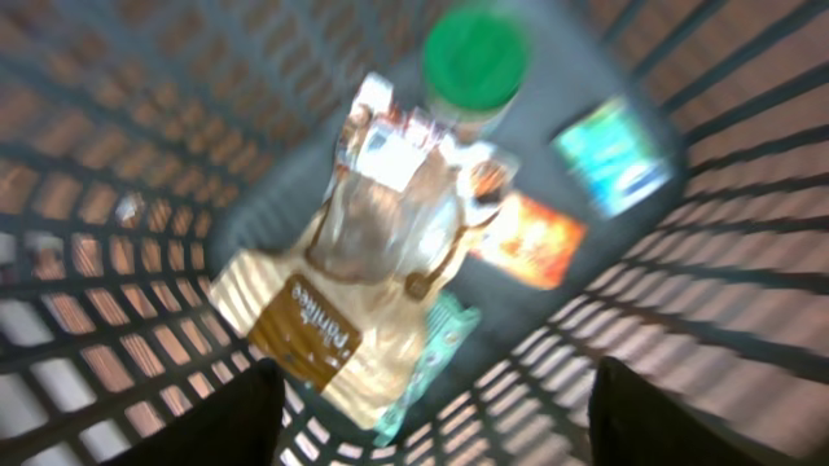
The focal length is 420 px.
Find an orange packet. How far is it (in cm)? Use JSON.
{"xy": [531, 238], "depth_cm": 31.1}
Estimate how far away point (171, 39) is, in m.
0.190
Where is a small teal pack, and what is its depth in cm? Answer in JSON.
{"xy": [605, 144], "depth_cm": 30.9}
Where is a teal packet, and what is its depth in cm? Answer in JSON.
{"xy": [454, 321], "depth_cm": 31.3}
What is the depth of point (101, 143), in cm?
20.9
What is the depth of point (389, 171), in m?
0.314
